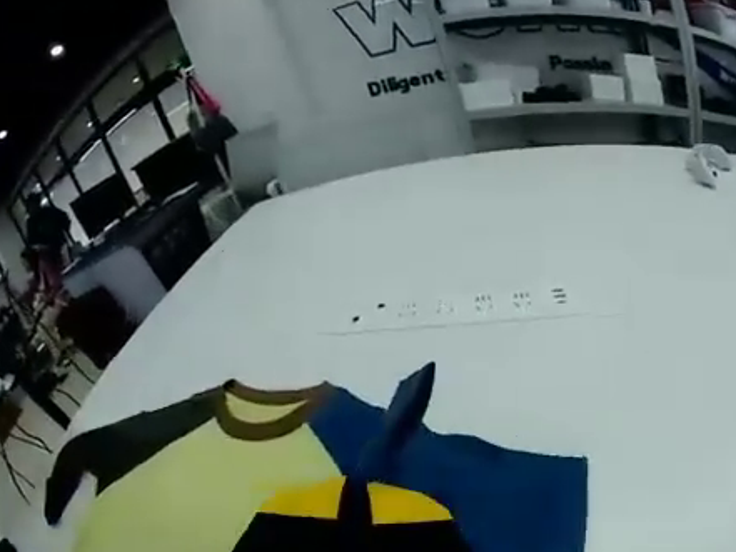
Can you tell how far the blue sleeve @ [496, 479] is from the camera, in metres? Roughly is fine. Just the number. 0.20
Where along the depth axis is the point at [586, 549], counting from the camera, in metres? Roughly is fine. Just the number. 0.14
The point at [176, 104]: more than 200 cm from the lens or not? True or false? True
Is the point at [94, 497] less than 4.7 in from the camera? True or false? False
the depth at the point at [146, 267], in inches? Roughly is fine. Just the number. 70
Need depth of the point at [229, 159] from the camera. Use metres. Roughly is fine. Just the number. 2.15
